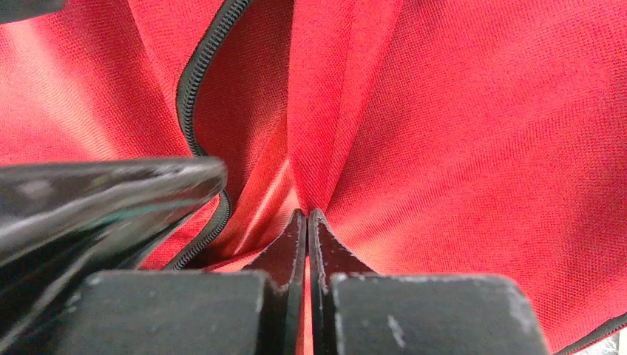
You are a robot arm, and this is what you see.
The direct distance between the surface at (x=75, y=90) and the surface at (x=245, y=232) works out to 10 cm.
In terms of distance to the camera, between the surface at (x=436, y=126) and the surface at (x=245, y=232) the larger belongs to the surface at (x=245, y=232).
The range from the camera to the surface at (x=86, y=272) is 7 cm.
Taking depth into account, the surface at (x=367, y=37) and the surface at (x=436, y=126) are 5 cm apart.
The depth at the surface at (x=267, y=69) is 14 cm.
Relative to the camera, the surface at (x=75, y=90) sits at a depth of 14 cm.
The surface at (x=378, y=116) is at a depth of 15 cm.
